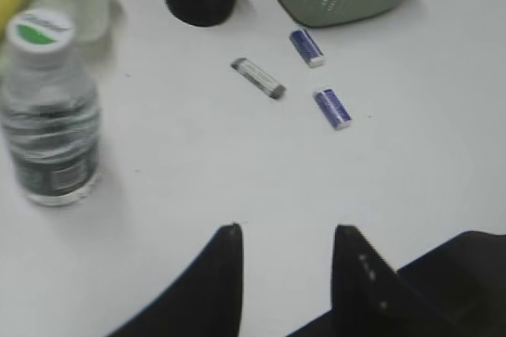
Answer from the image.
The lateral move that lines the hand up with the bottle is 12.9 centimeters left.
Depth-wise, along the approach, the bottle lies in front of the fingers by 14.1 centimeters.
